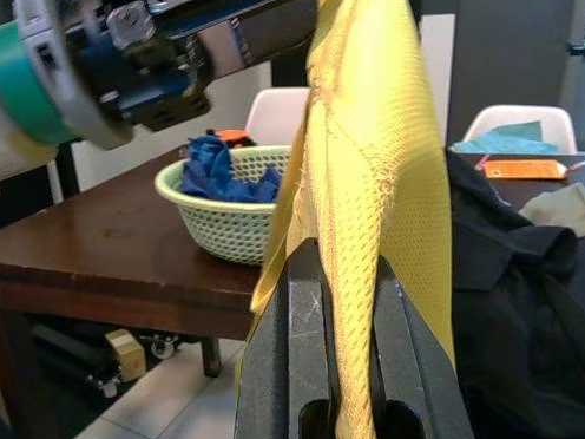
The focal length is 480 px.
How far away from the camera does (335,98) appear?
0.10m

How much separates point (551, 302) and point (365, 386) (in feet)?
1.43

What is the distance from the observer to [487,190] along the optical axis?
523mm

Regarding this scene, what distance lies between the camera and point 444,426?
6.5cm

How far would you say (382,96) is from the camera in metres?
0.10

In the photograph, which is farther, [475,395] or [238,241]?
[238,241]

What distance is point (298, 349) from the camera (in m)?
0.07

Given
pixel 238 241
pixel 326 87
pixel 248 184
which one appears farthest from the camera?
pixel 248 184

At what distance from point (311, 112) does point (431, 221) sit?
4.3cm

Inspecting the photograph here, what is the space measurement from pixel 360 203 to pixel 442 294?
6.4 centimetres

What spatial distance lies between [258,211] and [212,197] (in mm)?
165

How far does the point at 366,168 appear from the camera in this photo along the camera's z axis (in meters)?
0.08

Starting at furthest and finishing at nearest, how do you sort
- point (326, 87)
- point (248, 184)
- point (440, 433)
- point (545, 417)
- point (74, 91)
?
point (248, 184)
point (545, 417)
point (74, 91)
point (326, 87)
point (440, 433)

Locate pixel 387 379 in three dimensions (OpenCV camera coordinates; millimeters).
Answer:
(13, 23, 69)

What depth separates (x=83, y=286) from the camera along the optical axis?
1.877 feet

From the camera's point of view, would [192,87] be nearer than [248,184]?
Yes

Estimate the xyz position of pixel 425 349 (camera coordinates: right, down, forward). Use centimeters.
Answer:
(2.0, 2.0, 7.4)

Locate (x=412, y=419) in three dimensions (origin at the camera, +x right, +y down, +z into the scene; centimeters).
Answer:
(1.6, 2.7, 6.6)

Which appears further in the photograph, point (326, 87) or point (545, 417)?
point (545, 417)

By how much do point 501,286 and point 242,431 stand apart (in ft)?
1.44

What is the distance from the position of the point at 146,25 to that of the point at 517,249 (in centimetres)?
42.8

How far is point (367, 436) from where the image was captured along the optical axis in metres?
0.07

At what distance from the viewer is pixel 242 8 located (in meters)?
0.14
